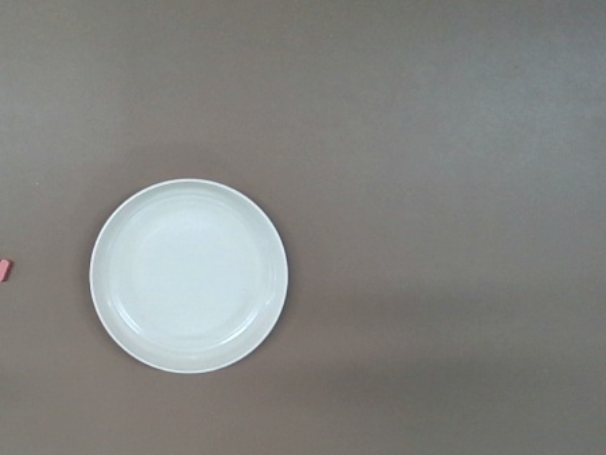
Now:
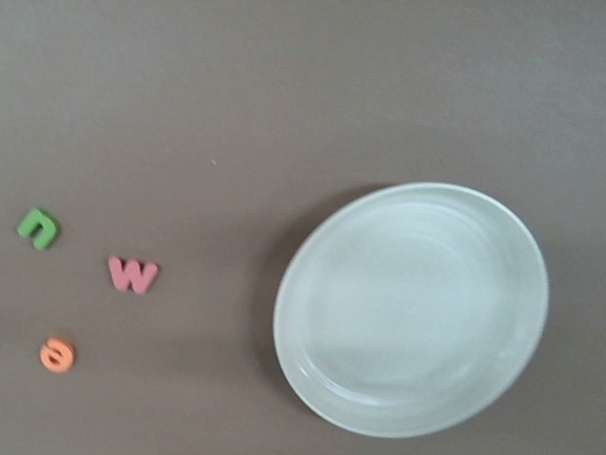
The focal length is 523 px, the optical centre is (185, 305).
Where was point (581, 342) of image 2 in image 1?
[333, 288]
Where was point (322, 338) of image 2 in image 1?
[136, 303]
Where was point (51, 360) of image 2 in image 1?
out of view
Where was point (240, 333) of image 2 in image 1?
[77, 305]
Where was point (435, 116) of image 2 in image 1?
[183, 135]
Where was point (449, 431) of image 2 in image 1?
[251, 369]
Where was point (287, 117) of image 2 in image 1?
[81, 147]
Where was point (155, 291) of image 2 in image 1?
[11, 280]
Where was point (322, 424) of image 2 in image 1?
[153, 372]
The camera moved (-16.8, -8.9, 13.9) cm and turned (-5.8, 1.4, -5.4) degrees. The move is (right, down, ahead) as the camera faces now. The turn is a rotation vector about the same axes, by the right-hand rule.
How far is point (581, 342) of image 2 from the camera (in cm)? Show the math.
In image 1: (333, 288)
Lens distortion: small
Without the rotation = (333, 288) rotated by (5.8, -1.4, 5.4) degrees = (324, 248)
Parallax in x = 324 − 581 = -257 px
Pixels from centre = 324 − 185 = 139 px
Depth = (focal length × move right − pixels from centre × move ahead) / parallax = (523 × (-16.8) − 139 × 13.9) / (-257) = (-8786.4 − 1932.1) / (-257) = -10718.5 / (-257) = 41.7 cm
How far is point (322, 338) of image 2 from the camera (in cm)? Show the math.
In image 1: (136, 303)
Lens distortion: small
Without the rotation = (136, 303) rotated by (5.8, -1.4, 5.4) degrees = (126, 245)
Parallax in x = 126 − 322 = -196 px
Pixels from centre = 126 − 185 = -59 px
Depth = (focal length × move right − pixels from centre × move ahead) / parallax = (523 × (-16.8) − (-59) × 13.9) / (-196) = (-8786.4 − (-820.1)) / (-196) = -7966.3 / (-196) = 40.6 cm
